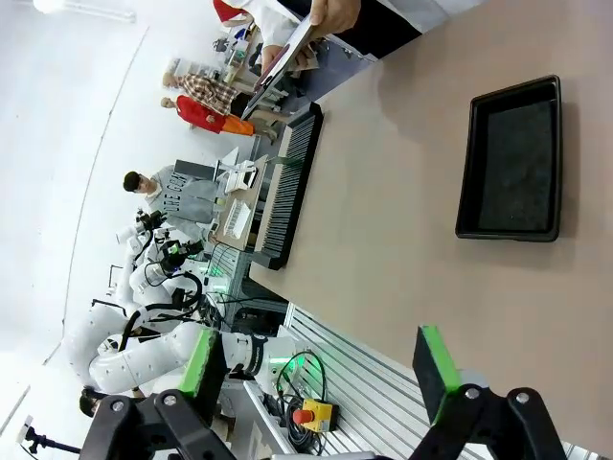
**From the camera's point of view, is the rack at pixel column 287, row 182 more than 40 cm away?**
yep

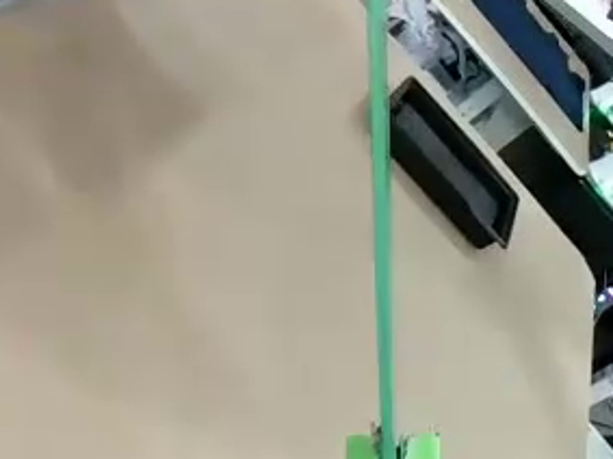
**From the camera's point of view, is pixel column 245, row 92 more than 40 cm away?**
yep

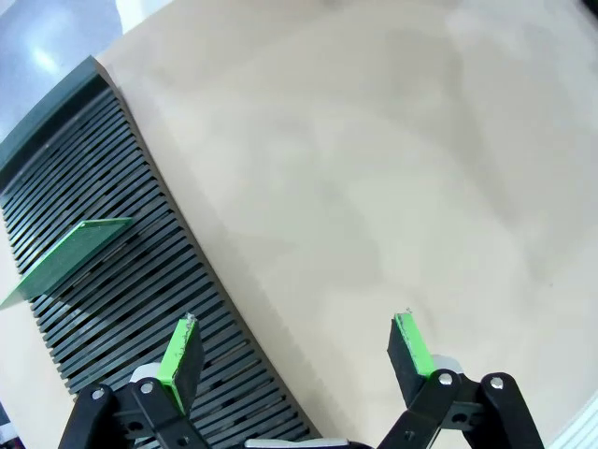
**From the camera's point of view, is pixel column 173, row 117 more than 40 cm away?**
nope

